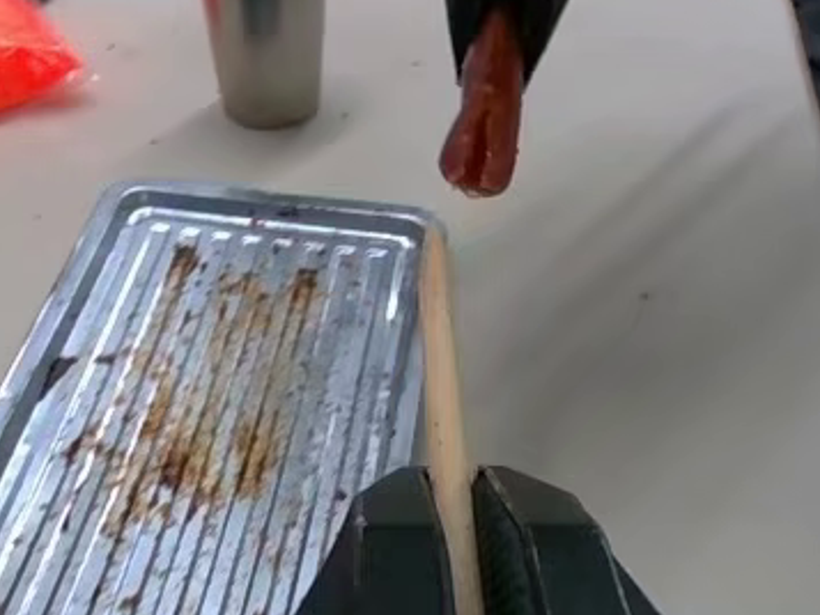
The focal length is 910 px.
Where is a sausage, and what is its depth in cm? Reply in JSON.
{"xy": [478, 152], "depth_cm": 18.6}
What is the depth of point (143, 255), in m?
0.343
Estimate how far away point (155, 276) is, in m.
0.336
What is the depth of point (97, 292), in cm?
32.9
